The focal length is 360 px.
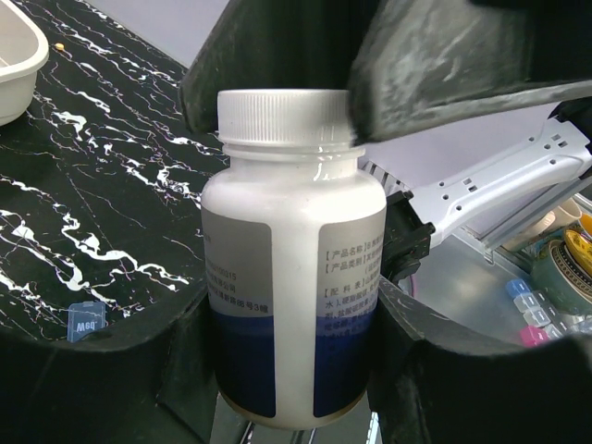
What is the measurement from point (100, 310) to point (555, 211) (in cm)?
74.7

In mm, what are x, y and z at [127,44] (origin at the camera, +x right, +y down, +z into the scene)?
(-298, -317, 626)

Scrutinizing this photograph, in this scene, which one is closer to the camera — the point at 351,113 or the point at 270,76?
the point at 351,113

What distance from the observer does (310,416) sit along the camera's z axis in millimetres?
98

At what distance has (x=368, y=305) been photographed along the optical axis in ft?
0.321

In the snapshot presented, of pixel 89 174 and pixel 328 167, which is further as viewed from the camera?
pixel 89 174

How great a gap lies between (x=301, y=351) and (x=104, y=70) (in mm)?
621

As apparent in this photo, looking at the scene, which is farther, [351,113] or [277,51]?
[277,51]

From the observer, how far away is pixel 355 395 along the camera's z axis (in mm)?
105

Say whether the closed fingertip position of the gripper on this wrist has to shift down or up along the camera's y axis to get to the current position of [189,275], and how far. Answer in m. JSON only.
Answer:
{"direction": "down", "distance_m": 0.037}

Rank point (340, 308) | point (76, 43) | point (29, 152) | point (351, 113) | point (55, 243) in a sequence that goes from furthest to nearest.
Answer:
point (76, 43)
point (29, 152)
point (55, 243)
point (340, 308)
point (351, 113)

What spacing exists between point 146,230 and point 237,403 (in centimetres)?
36.0

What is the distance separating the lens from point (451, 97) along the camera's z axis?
7.0 centimetres

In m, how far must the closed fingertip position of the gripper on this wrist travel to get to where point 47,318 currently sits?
0.291

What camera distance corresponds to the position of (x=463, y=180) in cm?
40.4

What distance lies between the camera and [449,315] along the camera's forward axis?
55.6 cm

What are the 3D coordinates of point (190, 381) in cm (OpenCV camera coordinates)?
(-2.7, 4.0, 9.1)

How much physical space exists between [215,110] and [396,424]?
9.3 centimetres

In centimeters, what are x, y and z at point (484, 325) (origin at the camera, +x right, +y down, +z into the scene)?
(30.2, 16.1, 57.9)

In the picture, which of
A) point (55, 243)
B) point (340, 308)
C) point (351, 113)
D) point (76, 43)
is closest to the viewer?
point (351, 113)

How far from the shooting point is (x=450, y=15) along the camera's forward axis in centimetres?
6.4

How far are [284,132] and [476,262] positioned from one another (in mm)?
702

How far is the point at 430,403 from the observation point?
0.219 feet

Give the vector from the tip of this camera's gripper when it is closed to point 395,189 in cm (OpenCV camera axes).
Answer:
(19.7, -9.2, 57.0)

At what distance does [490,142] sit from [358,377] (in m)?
0.664

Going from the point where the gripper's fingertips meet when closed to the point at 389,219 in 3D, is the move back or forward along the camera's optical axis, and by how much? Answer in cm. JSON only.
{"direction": "forward", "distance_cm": 25.3}

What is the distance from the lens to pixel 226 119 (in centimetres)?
8.3
